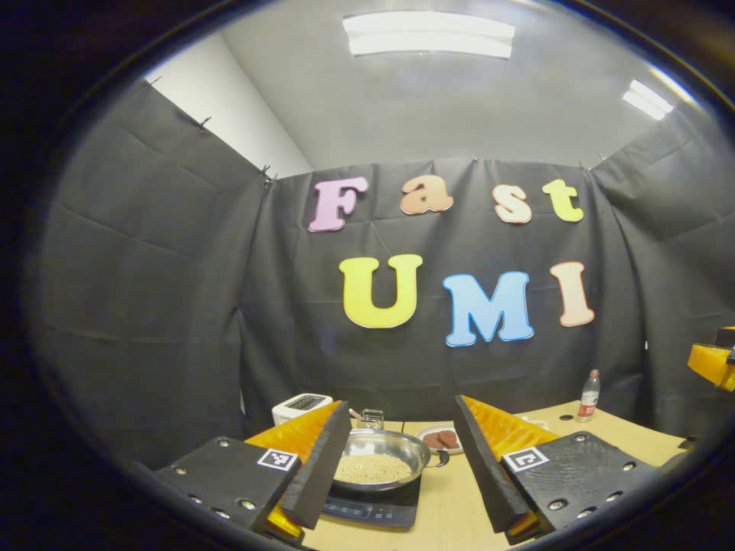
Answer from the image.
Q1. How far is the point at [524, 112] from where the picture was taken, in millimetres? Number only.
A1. 1581

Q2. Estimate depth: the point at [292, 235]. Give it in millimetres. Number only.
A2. 1243

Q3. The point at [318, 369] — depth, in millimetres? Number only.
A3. 984

